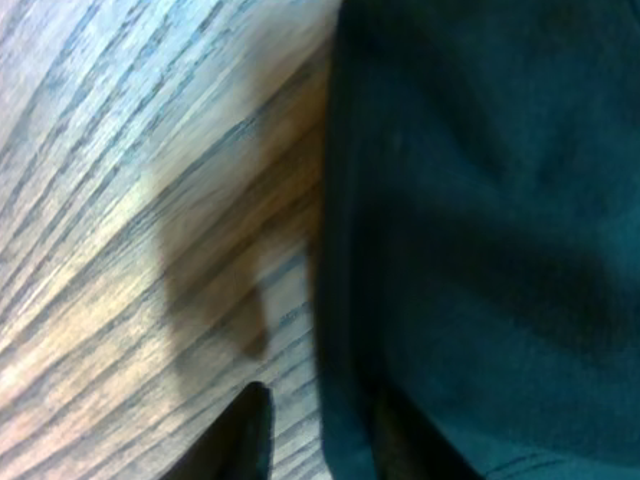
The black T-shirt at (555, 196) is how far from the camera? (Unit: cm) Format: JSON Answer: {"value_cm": 8.3}
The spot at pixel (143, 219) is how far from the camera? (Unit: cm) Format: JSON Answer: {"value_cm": 9.4}
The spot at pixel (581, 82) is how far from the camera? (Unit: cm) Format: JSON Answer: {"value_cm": 7.6}
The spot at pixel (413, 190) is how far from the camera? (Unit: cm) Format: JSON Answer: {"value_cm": 8.6}
